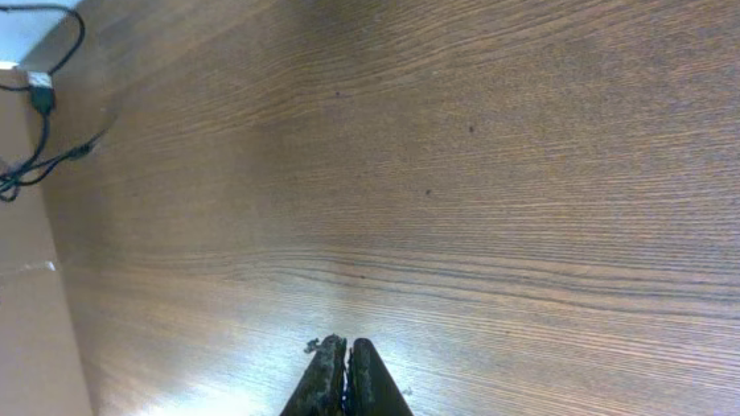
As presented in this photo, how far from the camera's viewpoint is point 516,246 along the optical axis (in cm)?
30.3

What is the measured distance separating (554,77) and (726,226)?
12.3 centimetres

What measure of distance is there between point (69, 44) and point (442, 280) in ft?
2.394

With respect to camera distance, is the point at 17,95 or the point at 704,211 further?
the point at 17,95

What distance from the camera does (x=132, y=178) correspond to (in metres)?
0.626

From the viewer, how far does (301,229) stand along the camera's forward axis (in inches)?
16.81

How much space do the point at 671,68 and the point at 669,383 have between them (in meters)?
0.183

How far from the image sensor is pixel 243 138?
45.6 centimetres

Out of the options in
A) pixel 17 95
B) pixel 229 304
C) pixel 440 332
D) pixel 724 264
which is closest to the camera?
pixel 724 264

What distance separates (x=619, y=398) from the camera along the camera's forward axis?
0.924 ft

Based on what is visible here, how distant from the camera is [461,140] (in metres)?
0.312

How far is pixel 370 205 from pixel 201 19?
29.6 cm

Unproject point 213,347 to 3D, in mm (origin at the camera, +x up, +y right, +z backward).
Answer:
(-189, -211, -570)

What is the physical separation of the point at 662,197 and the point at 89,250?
881mm

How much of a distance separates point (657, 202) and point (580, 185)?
4.1 centimetres

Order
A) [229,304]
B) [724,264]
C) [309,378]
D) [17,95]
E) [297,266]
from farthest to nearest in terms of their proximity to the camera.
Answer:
[17,95]
[229,304]
[297,266]
[724,264]
[309,378]

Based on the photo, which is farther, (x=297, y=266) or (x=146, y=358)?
(x=146, y=358)

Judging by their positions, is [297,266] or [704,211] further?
[297,266]

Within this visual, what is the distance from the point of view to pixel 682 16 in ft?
0.751

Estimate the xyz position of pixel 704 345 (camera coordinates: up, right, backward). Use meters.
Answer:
(-0.077, 0.189, -0.250)

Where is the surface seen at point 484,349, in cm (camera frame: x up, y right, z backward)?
(-10.8, 8.7, -33.2)

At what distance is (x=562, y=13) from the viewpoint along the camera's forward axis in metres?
0.260

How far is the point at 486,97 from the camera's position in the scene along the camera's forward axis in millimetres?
296
